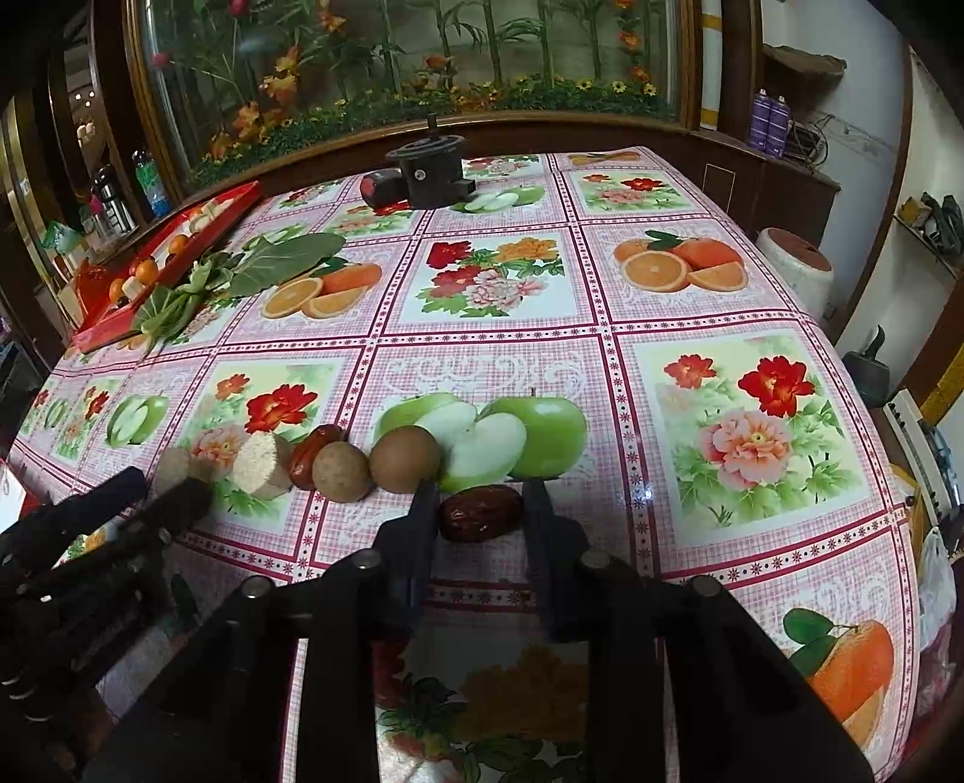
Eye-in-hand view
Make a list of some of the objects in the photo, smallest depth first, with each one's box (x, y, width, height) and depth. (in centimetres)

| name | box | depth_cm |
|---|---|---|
| small orange fruit | [688, 262, 60, 30] | 17.7 |
| small orange fruit | [621, 251, 69, 42] | 19.4 |
| small orange fruit | [669, 238, 74, 32] | 19.8 |
| small orange fruit | [612, 238, 39, 26] | 21.4 |
| small orange fruit | [301, 287, 67, 32] | 21.8 |
| small orange fruit | [261, 278, 61, 41] | 23.1 |
| green leafy vegetable | [227, 232, 118, 64] | 26.6 |
| black lidded pot | [386, 114, 89, 96] | 27.5 |

